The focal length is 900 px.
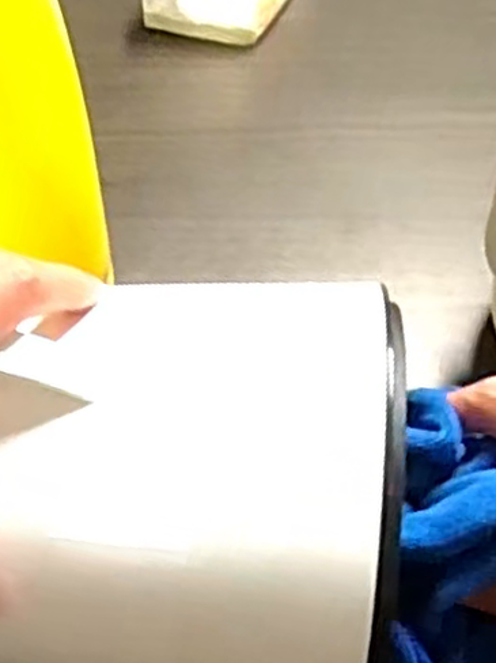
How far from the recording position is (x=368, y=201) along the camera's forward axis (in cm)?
58.8

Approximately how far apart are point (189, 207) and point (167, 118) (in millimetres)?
102

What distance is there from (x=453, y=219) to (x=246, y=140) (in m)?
0.151

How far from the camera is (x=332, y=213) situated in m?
0.584

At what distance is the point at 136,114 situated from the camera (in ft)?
2.130

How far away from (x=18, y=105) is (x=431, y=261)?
0.820 feet

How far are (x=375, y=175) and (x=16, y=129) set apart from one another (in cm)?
25.8

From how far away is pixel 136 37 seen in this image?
0.732 metres

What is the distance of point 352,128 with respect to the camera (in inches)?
25.57

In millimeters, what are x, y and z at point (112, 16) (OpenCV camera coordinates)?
(-108, -239, 743)

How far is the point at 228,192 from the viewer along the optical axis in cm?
59.2

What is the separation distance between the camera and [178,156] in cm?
61.3

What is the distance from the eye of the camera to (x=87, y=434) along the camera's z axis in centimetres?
27.2

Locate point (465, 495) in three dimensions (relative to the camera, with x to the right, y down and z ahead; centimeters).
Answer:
(7.4, 5.7, 31.7)

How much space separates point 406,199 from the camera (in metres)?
0.587

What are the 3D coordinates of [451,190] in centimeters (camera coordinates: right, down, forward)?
(12.0, -8.1, 58.7)

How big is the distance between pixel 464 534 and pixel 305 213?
0.308 metres
